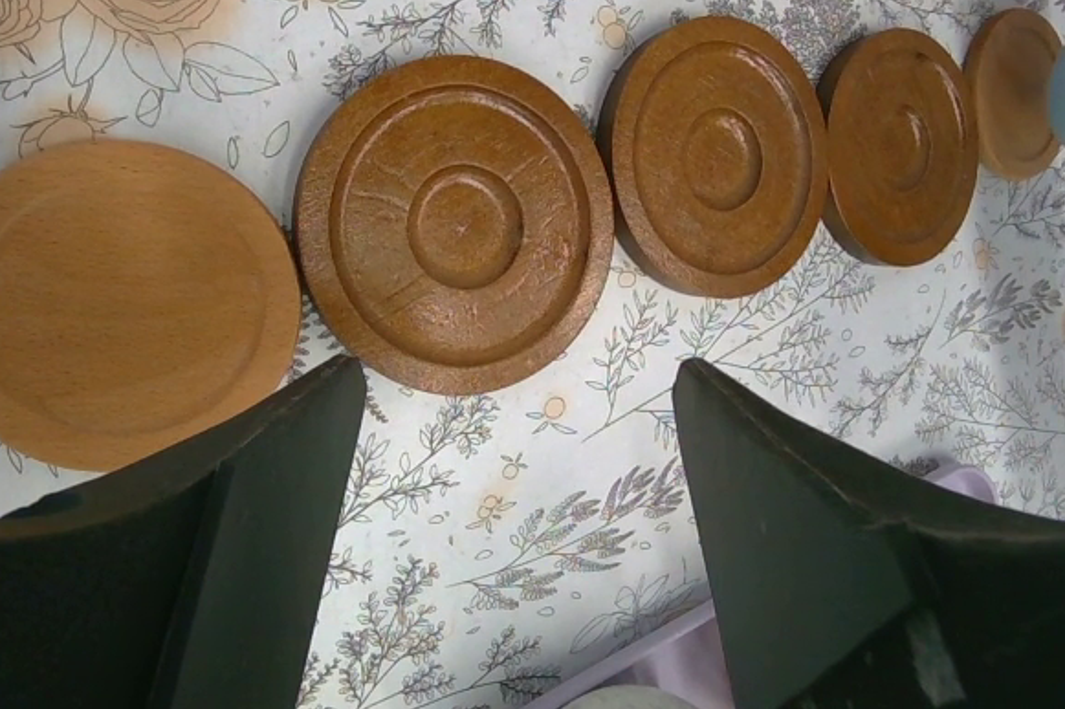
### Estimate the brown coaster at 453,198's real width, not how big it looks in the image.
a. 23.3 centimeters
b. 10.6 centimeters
b

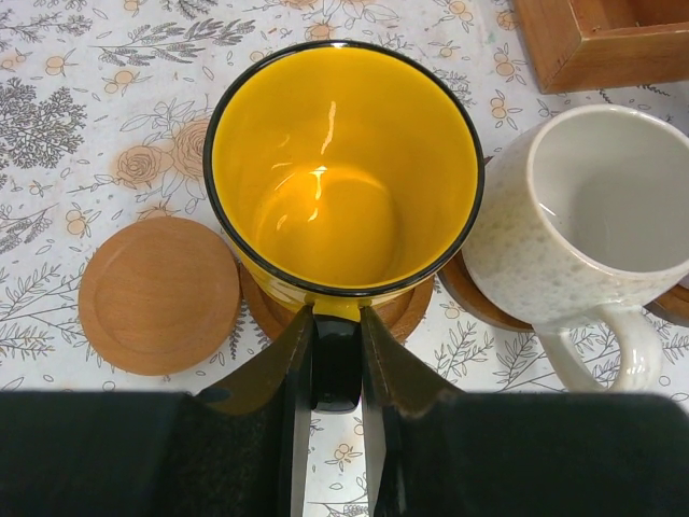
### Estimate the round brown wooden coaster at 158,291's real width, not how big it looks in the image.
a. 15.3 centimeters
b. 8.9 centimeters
b

